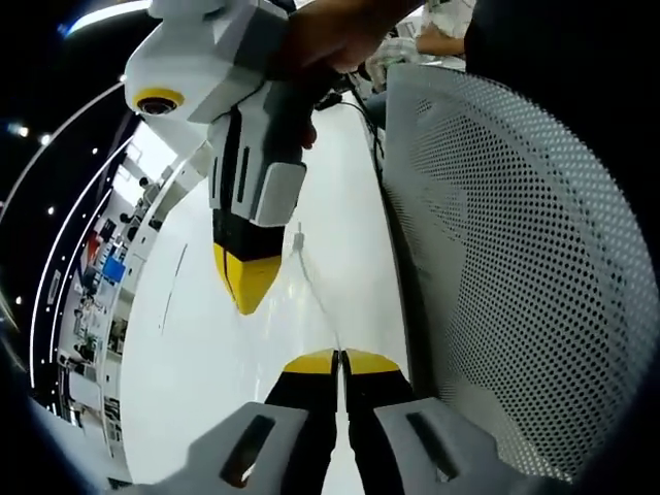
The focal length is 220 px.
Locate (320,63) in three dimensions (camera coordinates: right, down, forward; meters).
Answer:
(-0.009, -0.108, 0.093)

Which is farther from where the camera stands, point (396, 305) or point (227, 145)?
point (396, 305)

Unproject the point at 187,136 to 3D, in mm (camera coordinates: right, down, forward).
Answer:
(-2968, -2231, 3172)

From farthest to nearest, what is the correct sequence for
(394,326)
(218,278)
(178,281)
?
(178,281) > (218,278) > (394,326)

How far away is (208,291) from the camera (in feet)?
1.219

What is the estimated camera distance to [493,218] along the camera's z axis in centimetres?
10.6

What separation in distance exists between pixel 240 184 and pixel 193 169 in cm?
367.7

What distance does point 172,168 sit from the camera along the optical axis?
3.747 m

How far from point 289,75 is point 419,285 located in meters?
0.206

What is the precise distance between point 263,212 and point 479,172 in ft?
0.425

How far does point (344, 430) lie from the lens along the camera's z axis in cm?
15.5

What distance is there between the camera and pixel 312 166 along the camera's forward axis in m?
0.412

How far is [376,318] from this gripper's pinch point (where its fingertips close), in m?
0.095

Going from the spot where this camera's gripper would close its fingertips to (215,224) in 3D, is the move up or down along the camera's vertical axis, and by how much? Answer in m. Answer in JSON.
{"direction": "up", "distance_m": 0.066}

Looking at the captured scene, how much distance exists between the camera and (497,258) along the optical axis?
0.345 ft

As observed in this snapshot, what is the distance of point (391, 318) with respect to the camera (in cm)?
20.0

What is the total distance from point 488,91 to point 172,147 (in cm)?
518.8

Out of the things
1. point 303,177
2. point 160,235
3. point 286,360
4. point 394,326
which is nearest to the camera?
point 303,177

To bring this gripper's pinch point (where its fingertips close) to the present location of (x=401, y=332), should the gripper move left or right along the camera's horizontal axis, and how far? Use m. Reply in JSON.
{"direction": "right", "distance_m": 0.064}

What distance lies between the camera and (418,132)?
17.0 centimetres

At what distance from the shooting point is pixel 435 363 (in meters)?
0.163

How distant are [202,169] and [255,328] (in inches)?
167.75

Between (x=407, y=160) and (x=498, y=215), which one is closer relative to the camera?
(x=498, y=215)

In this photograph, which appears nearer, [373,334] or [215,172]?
[215,172]

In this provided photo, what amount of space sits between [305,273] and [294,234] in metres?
0.078

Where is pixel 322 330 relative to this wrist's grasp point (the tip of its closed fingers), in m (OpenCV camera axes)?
(-0.013, 0.039, 0.102)

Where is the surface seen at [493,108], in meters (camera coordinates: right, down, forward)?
(0.093, -0.082, 0.083)
